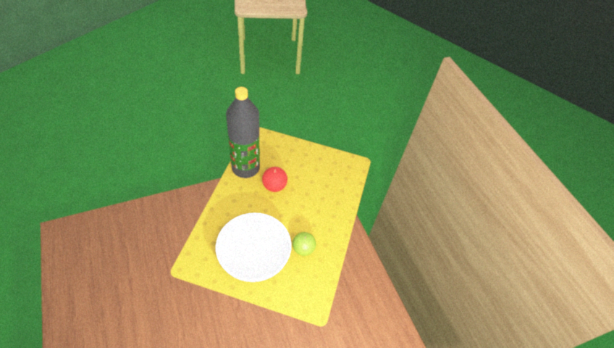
**Question:** Find the distance between the bowl seen at (253, 247) and the camera.
(1) 1.9 feet
(2) 7.2 feet
(3) 1.0 feet
(4) 3.7 feet
**Answer:** (4) 3.7 feet

**Question:** As seen in the photo, which lies farther from the camera: the point at (308, 136) or the point at (289, 137)?
(1) the point at (308, 136)
(2) the point at (289, 137)
**Answer:** (1) the point at (308, 136)

**Question:** The point at (125, 151) is how far from the camera?
(1) 11.5 feet
(2) 25.1 feet
(3) 17.0 feet
(4) 7.7 feet
**Answer:** (4) 7.7 feet

**Question:** Please estimate how far the bowl seen at (253, 247) lies from the bottle seen at (243, 135).
(1) 0.7 feet
(2) 1.0 feet
**Answer:** (2) 1.0 feet

**Question:** Give the depth of the bottle seen at (243, 135) relative to the camera.
(1) 7.1 feet
(2) 3.6 feet
**Answer:** (2) 3.6 feet

**Question:** What's the distance to the point at (261, 247) from the camera position?
(1) 2.5 feet
(2) 3.7 feet
**Answer:** (2) 3.7 feet

**Question:** I'd like the distance from the camera to the point at (309, 234).
(1) 18.2 feet
(2) 3.6 feet
(3) 6.2 feet
(4) 10.6 feet
**Answer:** (2) 3.6 feet

